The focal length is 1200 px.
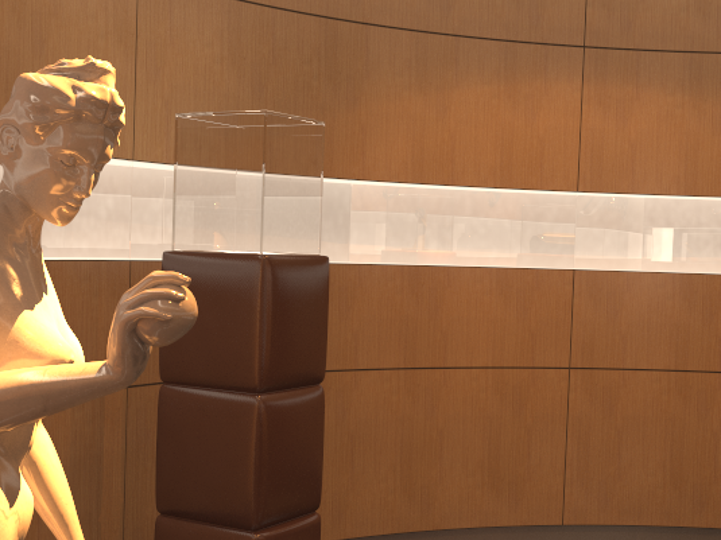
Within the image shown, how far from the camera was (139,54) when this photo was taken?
479 centimetres

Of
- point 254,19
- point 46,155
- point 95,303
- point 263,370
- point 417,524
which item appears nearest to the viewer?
point 46,155

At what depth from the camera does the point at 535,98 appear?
6.20m

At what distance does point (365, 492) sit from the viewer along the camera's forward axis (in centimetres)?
586

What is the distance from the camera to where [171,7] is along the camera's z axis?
4.94 meters

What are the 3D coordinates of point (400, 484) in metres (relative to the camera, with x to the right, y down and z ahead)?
(0.20, 1.07, 5.97)

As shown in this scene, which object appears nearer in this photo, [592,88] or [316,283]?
[316,283]

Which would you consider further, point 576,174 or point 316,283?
point 576,174

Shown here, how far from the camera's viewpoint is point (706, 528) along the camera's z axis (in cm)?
647

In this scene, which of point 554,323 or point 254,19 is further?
point 554,323

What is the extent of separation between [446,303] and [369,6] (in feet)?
4.96

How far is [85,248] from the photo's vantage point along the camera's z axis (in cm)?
456

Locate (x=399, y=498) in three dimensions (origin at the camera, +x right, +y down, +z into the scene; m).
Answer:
(0.19, 1.15, 5.97)

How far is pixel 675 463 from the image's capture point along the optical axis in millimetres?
6399

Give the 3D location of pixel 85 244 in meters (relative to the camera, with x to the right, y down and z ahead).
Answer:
(-1.06, -0.10, 4.55)

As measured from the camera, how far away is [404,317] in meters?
5.94

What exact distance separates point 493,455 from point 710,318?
136 centimetres

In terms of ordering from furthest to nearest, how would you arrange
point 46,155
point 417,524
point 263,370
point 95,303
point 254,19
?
point 417,524
point 254,19
point 95,303
point 263,370
point 46,155

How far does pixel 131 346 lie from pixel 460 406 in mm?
4554

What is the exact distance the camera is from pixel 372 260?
5.84m

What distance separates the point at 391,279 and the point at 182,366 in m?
1.82

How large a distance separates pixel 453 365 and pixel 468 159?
1.04 metres

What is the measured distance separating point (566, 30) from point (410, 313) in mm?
1677
